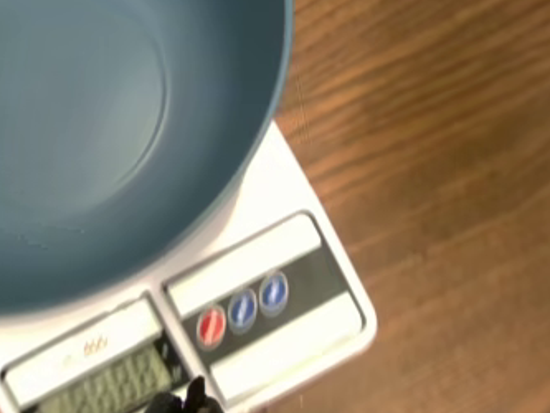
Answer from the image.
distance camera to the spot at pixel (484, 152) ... 26.2cm
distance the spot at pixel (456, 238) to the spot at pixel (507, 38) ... 9.9cm
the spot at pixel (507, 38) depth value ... 27.3cm
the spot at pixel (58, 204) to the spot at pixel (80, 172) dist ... 1.4cm
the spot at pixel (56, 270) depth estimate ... 16.3cm
